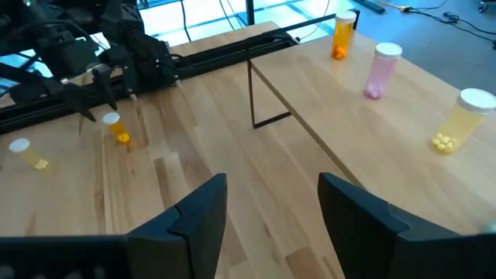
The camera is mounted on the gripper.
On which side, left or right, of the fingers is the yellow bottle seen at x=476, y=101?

right

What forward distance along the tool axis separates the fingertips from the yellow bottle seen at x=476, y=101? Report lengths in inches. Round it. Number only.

4

